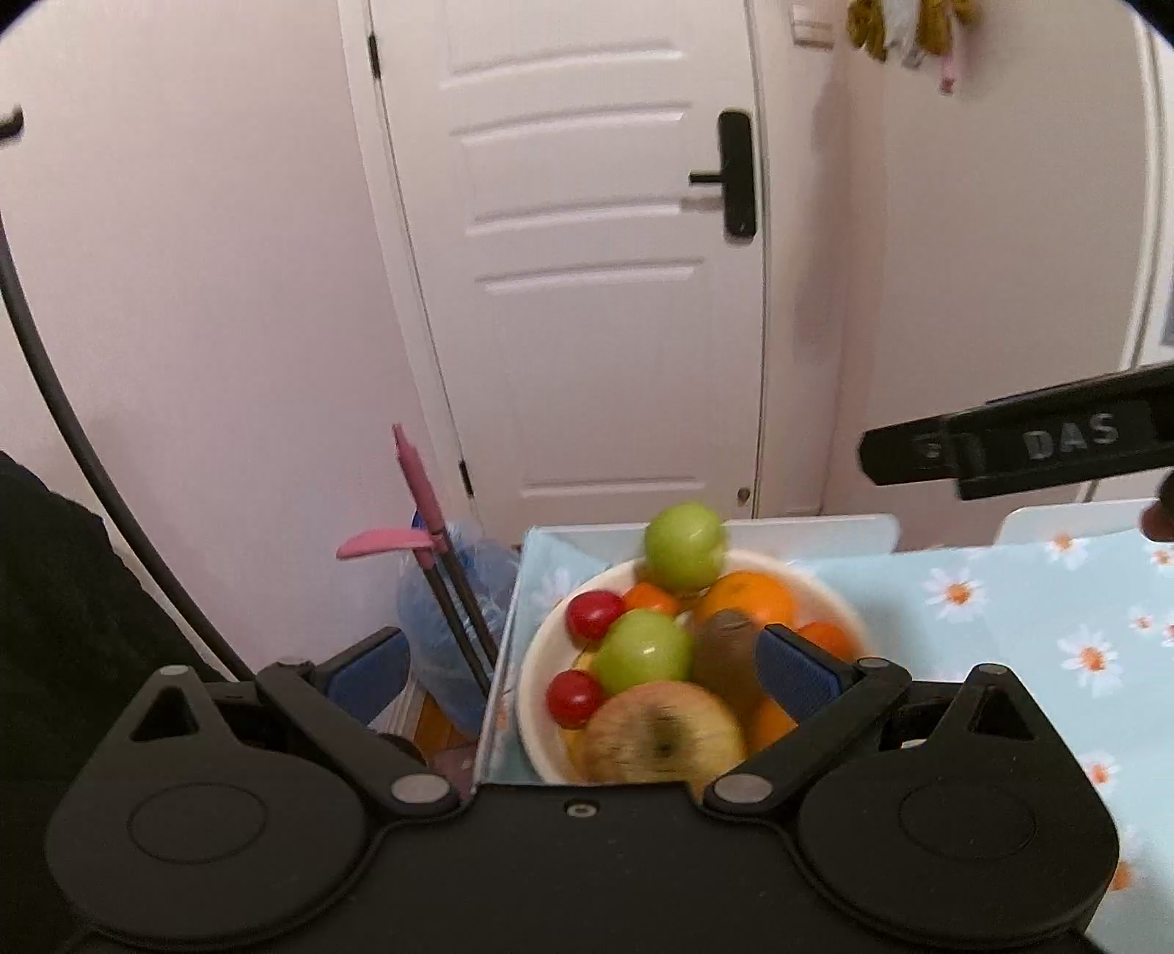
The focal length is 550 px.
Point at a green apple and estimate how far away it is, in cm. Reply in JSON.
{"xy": [686, 547], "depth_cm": 31.2}
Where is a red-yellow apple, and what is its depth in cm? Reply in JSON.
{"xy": [664, 734], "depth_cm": 22.3}
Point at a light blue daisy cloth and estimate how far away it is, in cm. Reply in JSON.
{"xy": [1028, 624], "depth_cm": 29.9}
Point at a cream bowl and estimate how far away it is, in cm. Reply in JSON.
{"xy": [529, 704], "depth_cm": 28.2}
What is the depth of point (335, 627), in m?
0.909
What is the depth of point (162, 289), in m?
0.490
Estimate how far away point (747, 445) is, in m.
1.340
